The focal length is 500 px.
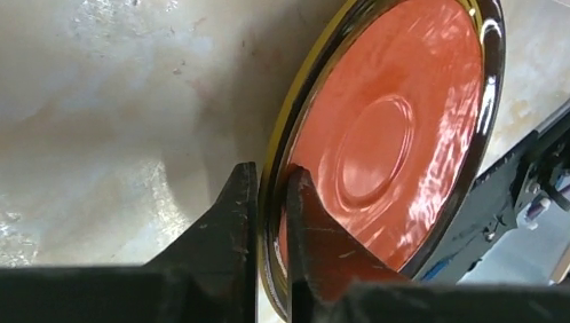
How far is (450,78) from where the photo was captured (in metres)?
0.195

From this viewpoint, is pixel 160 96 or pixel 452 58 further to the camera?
pixel 452 58

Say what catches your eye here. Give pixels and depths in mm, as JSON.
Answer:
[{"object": "red plate", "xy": [385, 128], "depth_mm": 184}]

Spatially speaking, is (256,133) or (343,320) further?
(256,133)

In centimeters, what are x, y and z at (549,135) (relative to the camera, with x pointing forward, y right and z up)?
(40.9, 21.7, 2.2)

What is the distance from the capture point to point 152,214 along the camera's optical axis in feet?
0.497

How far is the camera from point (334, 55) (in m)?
0.142

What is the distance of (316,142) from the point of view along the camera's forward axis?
0.157 metres

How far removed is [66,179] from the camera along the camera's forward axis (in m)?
0.124

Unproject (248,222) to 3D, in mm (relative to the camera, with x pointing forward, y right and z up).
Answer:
(110, -8, -13)

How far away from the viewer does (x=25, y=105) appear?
10.6 cm

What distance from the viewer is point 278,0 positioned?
14.1cm

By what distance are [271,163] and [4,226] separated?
7.1 cm

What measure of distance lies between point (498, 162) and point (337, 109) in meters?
0.258

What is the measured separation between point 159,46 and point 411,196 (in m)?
0.136

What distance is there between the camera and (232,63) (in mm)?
141

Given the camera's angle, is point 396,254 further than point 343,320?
Yes

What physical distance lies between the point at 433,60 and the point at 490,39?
3.5 cm
